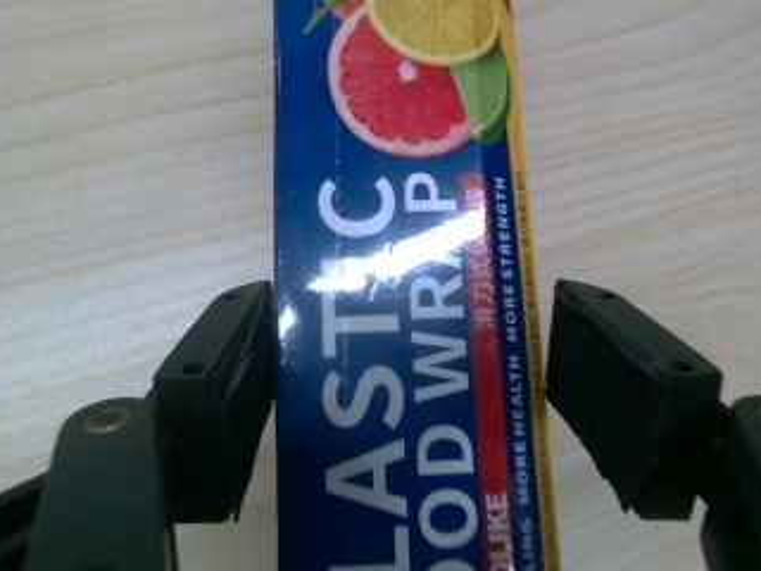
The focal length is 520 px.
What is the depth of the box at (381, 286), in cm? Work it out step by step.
Physical size ≈ 4.6 cm
Endpoints: (272, 291), (534, 280)
Size in the image = √((534 - 272)² + (291 - 280)²) = 262 px
Depth = focal length × physical size / size in the image = 520 × 4.6 / 262 = 9.1 cm
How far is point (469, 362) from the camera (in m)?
0.089
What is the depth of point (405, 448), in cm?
8.5
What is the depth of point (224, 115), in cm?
14.9
